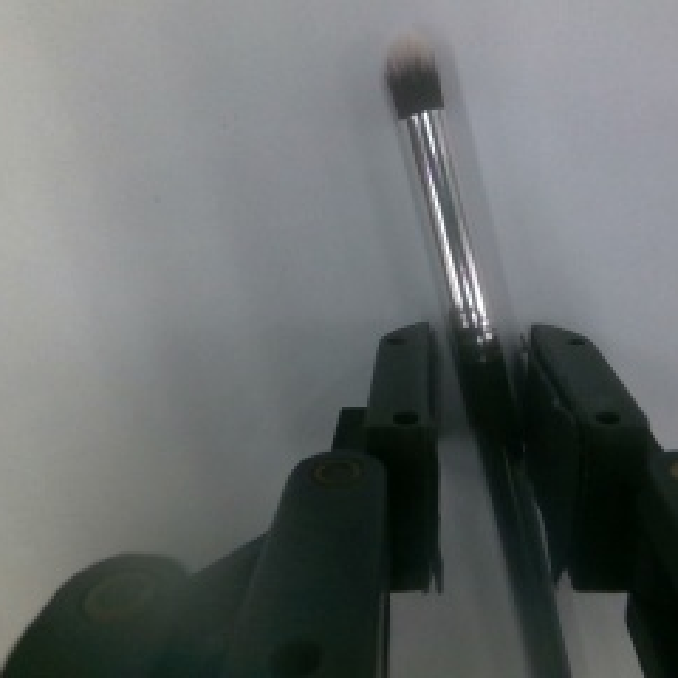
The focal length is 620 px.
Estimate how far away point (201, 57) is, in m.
0.100
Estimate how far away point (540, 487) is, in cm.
8.5
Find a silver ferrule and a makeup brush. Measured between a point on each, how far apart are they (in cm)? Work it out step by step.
Silver ferrule: at (425, 125), depth ~ 10.0 cm
Makeup brush: at (411, 77), depth ~ 9.6 cm
Difference in the image plane ~ 0.6 cm
Depth difference = 10.0 - 9.6 = 0.4 cm
Total distance = sqrt(difference in the image plane**2 + depth difference**2) = sqrt(0.6**2 + 0.4**2) = 0.7 cm
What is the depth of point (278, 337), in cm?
10.9
